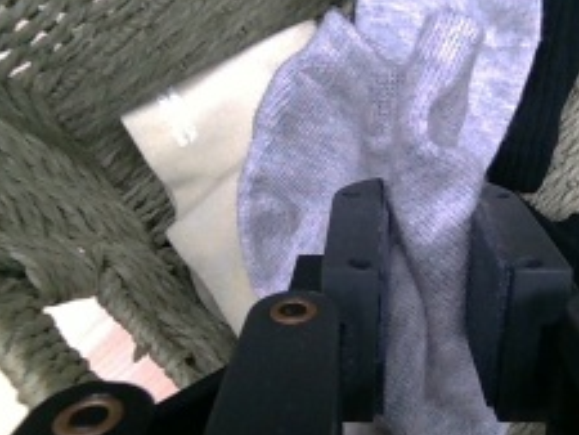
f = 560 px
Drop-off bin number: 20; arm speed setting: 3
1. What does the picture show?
A black gripper reaches over light grey knitted fabric, with beige and black fabric items beside it, in a woven greenish-grey basket.
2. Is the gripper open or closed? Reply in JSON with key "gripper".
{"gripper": "open"}
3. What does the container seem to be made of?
It seems to be made of woven, twisted cord or fibre.
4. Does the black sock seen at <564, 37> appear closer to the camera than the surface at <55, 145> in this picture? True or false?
true
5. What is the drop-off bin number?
Bin 20
